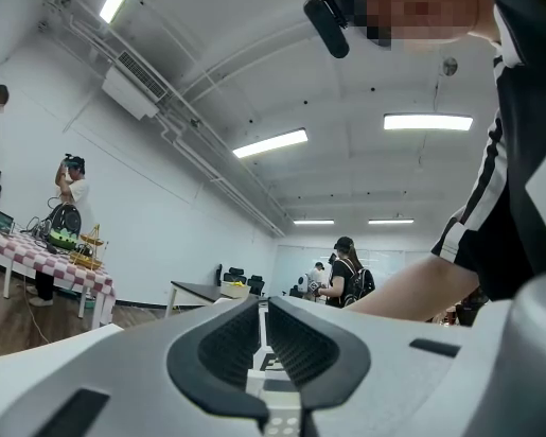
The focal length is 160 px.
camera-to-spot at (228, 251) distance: 13.2 ft
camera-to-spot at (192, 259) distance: 10.0 ft
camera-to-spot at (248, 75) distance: 6.1 ft
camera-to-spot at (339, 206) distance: 15.4 ft
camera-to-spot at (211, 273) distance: 11.5 ft
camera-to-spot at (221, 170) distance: 11.5 ft
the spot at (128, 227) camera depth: 6.5 ft
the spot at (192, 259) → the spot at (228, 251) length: 3.6 ft
